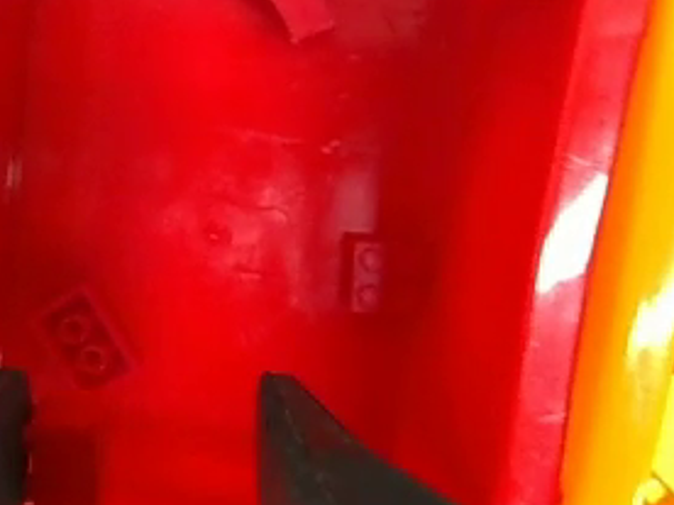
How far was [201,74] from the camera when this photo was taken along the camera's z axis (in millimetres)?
212

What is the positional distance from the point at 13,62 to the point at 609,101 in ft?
0.404

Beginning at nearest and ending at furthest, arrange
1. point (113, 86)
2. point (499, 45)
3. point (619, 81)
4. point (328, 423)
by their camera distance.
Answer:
1. point (328, 423)
2. point (619, 81)
3. point (499, 45)
4. point (113, 86)

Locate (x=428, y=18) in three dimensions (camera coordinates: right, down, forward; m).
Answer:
(0.019, -0.050, 0.212)

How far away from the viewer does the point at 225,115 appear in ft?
0.700

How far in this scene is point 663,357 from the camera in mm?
147

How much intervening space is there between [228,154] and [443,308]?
59 mm

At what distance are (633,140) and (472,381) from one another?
0.049m

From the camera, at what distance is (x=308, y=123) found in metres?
0.214

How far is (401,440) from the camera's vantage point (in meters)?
0.213

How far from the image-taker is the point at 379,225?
21.7 cm

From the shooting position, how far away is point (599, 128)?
14.5 cm

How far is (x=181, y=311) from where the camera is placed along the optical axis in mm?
218

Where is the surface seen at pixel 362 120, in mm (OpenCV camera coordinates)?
(5, -29, 214)

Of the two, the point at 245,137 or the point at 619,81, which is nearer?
the point at 619,81

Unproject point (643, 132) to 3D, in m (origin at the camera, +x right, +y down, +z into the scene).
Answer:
(0.042, -0.017, 0.144)

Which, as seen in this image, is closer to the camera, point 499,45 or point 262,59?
point 499,45

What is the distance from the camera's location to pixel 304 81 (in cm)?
21.3

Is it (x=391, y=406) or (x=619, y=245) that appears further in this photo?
(x=391, y=406)

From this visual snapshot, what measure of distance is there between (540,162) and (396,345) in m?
0.078

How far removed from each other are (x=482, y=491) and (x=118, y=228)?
10.4cm

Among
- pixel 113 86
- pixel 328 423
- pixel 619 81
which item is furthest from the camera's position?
pixel 113 86
